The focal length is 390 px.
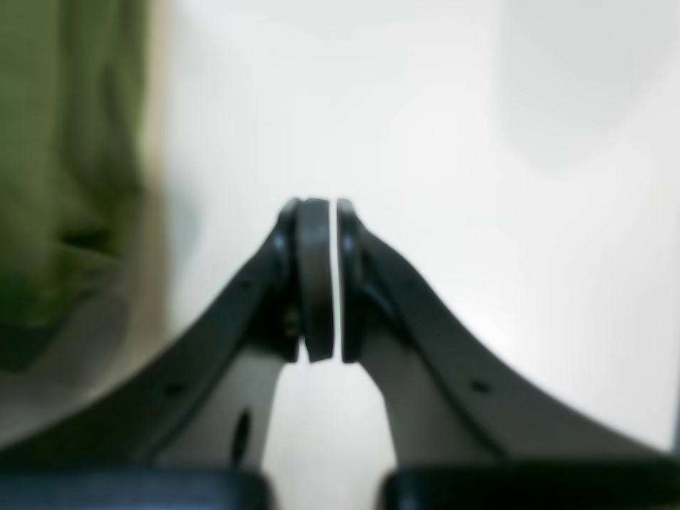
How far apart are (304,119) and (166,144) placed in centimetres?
6.6

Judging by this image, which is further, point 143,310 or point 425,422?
point 143,310

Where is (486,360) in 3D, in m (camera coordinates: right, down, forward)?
(0.024, 0.017, 0.065)

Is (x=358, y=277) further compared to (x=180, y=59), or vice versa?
(x=180, y=59)

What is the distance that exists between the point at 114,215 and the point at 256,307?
0.13 meters

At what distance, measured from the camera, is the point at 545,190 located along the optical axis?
0.22 m

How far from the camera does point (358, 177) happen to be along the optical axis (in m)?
0.20

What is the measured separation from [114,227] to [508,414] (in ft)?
0.57

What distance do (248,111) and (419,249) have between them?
0.356 feet

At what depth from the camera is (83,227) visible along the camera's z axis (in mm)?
164

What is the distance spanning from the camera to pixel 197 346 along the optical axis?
0.07 meters

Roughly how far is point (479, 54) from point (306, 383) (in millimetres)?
198

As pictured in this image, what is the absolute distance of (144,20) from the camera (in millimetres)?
182

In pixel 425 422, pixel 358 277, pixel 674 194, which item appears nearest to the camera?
pixel 425 422

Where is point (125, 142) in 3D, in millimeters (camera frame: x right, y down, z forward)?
(-97, -51, 173)

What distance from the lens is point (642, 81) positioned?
238 mm

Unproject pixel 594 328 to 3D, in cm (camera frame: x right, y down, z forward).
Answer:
(13.8, 4.0, 21.3)

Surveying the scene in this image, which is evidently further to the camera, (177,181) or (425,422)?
(177,181)

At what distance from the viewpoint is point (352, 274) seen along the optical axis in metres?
0.09

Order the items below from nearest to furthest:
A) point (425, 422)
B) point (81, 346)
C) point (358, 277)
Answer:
point (425, 422) < point (358, 277) < point (81, 346)

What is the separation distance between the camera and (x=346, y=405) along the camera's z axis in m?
0.18

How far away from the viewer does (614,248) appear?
0.725ft

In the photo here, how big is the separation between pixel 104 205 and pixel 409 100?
6.16 inches
